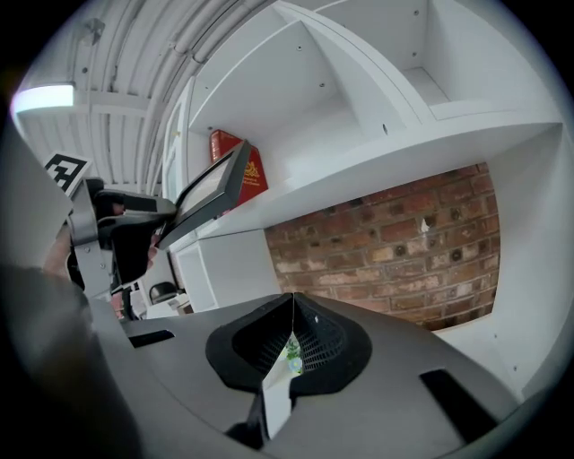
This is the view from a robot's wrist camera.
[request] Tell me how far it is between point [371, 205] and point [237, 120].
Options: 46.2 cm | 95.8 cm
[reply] 46.2 cm
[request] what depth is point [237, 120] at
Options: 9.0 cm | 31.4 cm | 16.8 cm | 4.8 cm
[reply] 31.4 cm
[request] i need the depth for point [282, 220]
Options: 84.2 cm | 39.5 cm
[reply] 39.5 cm
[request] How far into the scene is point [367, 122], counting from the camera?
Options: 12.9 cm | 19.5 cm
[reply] 19.5 cm
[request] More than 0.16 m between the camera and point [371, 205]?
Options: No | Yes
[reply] Yes
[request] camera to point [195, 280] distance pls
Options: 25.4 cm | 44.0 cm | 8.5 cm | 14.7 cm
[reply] 44.0 cm
